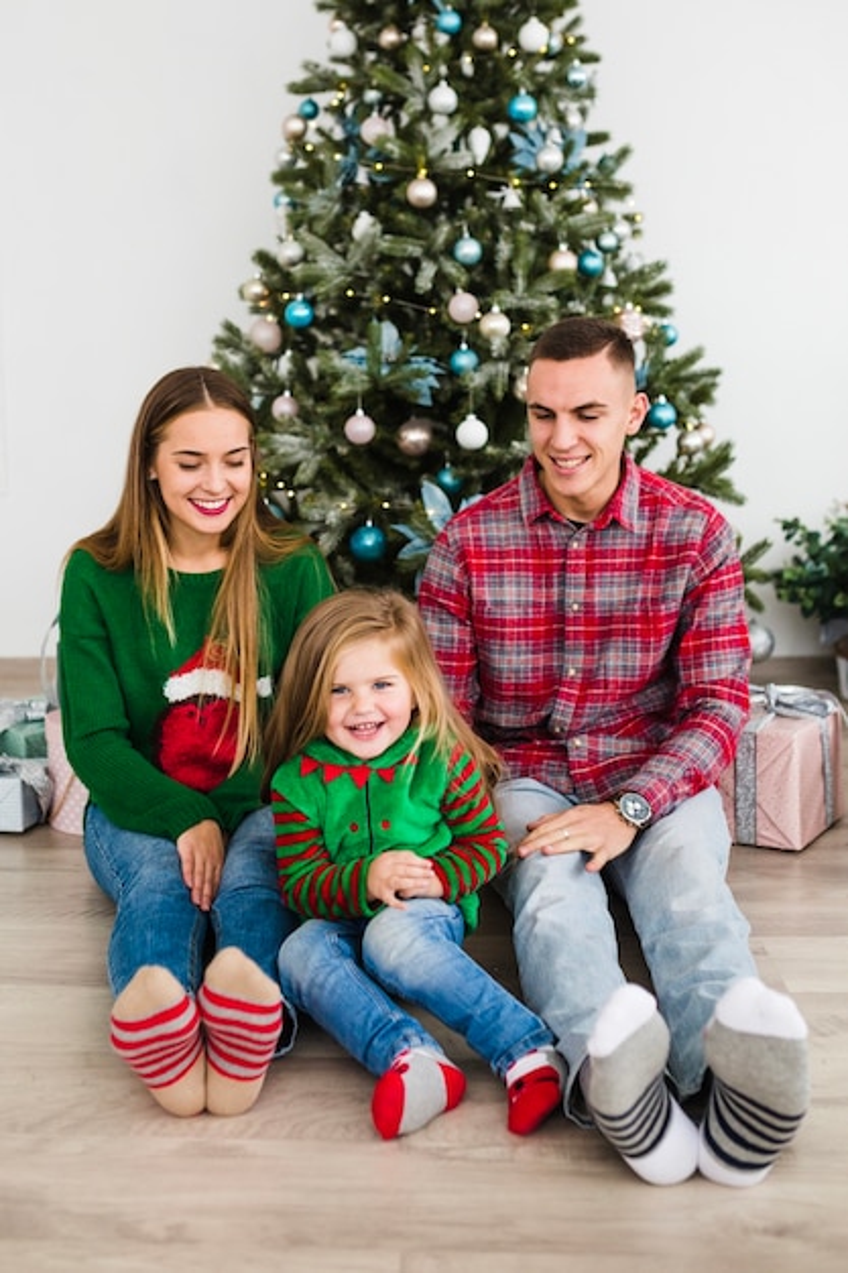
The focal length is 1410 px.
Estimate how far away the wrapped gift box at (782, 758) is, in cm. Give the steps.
Edge pixels: (782, 685), (782, 851)
Real size ≈ 29.6 cm
Size in the image = 851 - 685 = 166 px
Depth = focal length × real size / size in the image = 1410 × 29.6 / 166 = 251.4 cm
